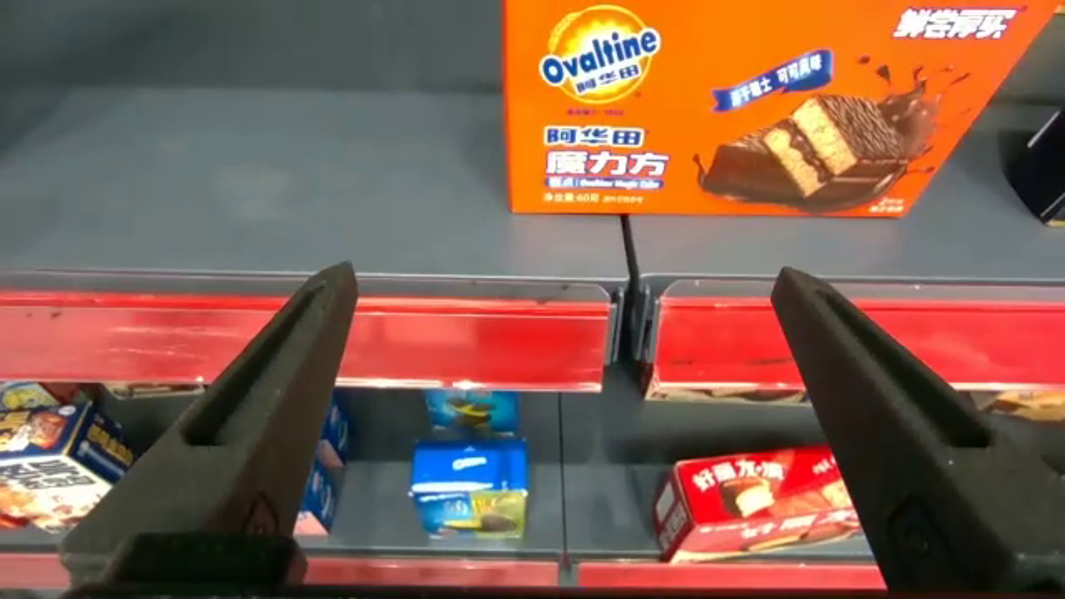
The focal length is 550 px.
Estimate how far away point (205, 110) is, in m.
0.29
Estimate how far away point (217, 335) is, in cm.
22.2
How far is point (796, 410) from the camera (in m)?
0.63
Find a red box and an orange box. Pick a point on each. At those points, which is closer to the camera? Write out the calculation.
Red box: pixel (757, 498), depth ≈ 47.4 cm
Orange box: pixel (751, 108), depth ≈ 20.0 cm
Compare the depths: 20.0 < 47.4
Answer: orange box
